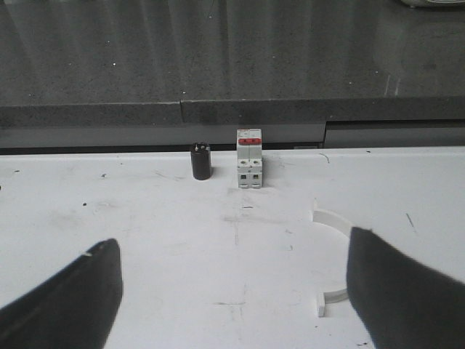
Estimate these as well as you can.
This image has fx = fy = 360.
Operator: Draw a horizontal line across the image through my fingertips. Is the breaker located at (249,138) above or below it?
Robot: above
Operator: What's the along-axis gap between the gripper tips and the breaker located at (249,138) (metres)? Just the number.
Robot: 0.38
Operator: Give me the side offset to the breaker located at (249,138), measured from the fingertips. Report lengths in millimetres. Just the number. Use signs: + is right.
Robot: 21
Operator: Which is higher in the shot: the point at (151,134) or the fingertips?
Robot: the point at (151,134)
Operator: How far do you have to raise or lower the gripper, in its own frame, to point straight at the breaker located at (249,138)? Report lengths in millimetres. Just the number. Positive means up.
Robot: -67
